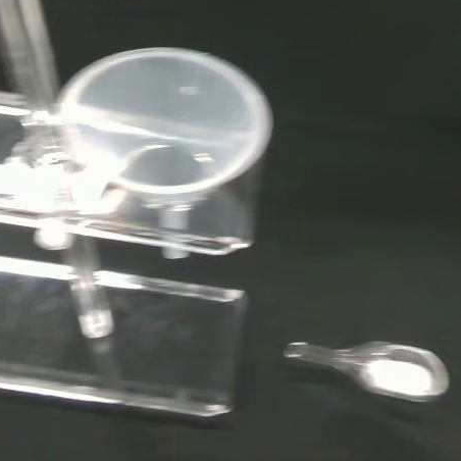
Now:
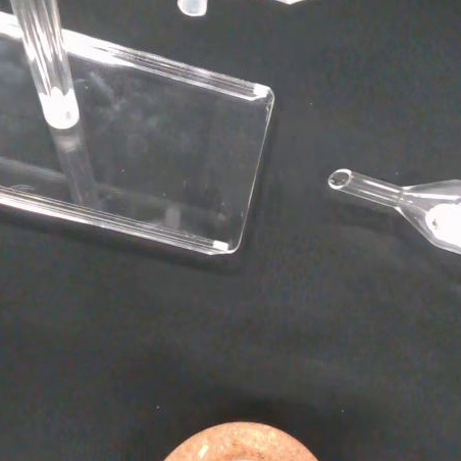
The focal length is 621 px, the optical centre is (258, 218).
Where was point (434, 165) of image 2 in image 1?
[366, 332]
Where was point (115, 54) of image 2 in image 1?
[133, 282]
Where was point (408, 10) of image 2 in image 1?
[334, 226]
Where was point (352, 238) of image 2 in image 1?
[311, 392]
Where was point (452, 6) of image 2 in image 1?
[365, 219]
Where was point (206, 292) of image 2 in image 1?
[207, 445]
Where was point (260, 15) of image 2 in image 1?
hidden
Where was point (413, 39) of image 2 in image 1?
[340, 245]
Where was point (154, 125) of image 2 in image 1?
[161, 327]
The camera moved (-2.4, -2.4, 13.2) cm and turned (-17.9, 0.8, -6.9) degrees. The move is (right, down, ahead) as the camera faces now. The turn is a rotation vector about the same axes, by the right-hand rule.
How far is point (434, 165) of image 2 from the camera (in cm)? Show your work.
Same point in image 1: (366, 332)
Lens distortion: small
Corrected for the turn = (366, 332) rotated by (17.9, -0.8, 6.9) degrees = (353, 148)
Shift in x = 353 - 434 = -81 px
Pixels from centre = 353 - 258 = 95 px
Depth = (focal length * move right - pixels from centre * move ahead) / shift = (621 * (-2.4) - 95 * 13.2) / (-81) = (-1490.4 - 1254) / (-81) = -2744.4 / (-81) = 33.9 cm
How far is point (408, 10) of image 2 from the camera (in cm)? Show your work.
Same point in image 1: (334, 226)
Lens distortion: small
Corrected for the turn = (334, 226) rotated by (17.9, -0.8, 6.9) degrees = (339, 36)
Shift in x = 339 - 408 = -69 px
Pixels from centre = 339 - 258 = 81 px
Depth = (focal length * move right - pixels from centre * move ahead) / shift = (621 * (-2.4) - 81 * 13.2) / (-69) = (-1490.4 - 1069.2) / (-69) = -2559.6 / (-69) = 37.1 cm
